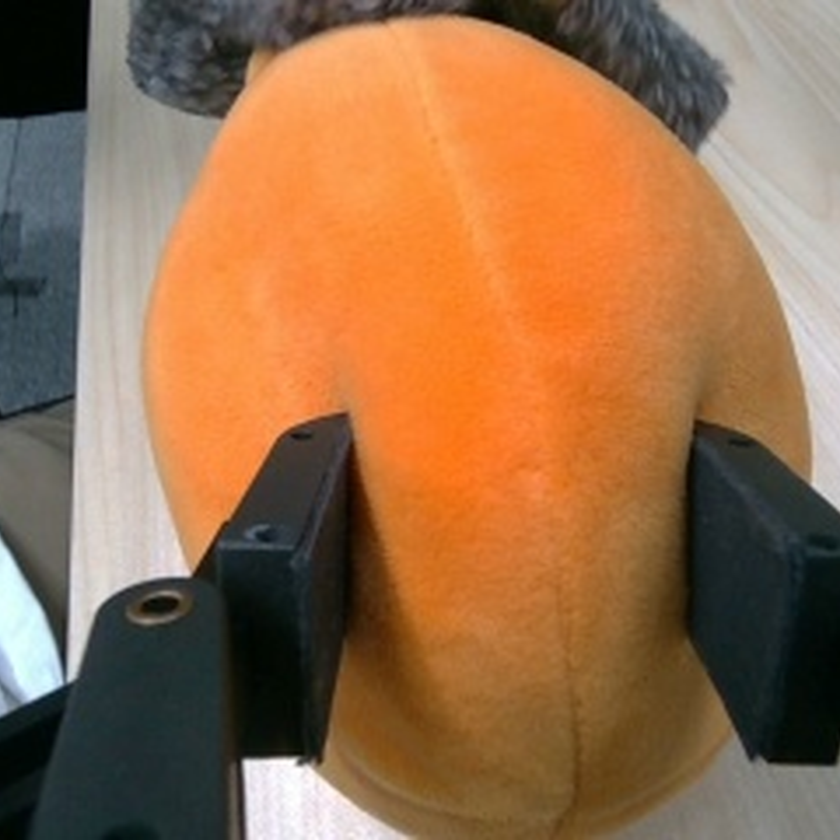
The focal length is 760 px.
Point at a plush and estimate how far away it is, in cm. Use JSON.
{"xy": [460, 267], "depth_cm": 9.0}
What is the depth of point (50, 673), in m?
0.263
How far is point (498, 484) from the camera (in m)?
0.084
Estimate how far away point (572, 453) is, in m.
0.085
